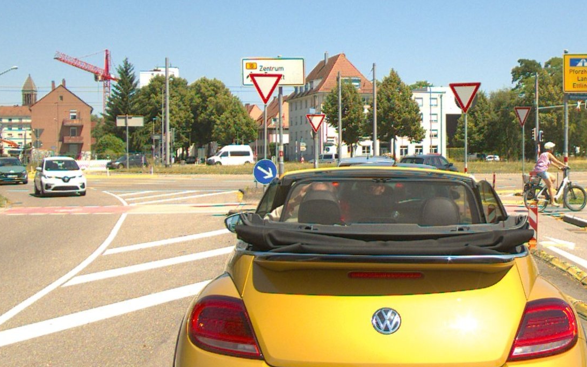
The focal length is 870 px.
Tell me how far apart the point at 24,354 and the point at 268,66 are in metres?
18.9

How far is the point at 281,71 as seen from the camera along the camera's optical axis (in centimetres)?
2553

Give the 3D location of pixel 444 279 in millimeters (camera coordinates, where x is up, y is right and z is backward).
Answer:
(-366, 605, -3442)

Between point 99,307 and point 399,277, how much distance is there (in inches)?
247

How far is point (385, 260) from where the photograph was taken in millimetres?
3361

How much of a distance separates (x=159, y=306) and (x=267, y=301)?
5834mm

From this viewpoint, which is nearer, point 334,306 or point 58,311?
point 334,306

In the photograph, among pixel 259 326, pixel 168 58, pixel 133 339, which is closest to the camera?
pixel 259 326

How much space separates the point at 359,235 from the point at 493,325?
0.72 meters

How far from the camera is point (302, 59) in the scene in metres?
25.5

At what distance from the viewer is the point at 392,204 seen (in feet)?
15.1

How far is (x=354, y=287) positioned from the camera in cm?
341

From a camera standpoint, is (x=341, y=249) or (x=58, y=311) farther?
(x=58, y=311)

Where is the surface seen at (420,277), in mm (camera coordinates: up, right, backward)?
(-364, 513, -3491)

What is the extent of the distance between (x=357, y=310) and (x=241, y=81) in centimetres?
2197

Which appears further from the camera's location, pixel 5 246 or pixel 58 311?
pixel 5 246

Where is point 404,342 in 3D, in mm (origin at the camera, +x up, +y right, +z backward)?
(-563, 412, -3215)

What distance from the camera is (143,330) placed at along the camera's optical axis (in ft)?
25.9

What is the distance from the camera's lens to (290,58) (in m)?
25.5

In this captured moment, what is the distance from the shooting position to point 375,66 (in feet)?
249

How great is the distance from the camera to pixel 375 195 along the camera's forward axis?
4.60 metres

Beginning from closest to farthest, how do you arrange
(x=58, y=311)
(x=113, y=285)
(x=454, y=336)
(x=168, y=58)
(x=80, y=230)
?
(x=454, y=336) → (x=58, y=311) → (x=113, y=285) → (x=80, y=230) → (x=168, y=58)

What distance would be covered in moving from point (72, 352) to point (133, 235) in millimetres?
10709
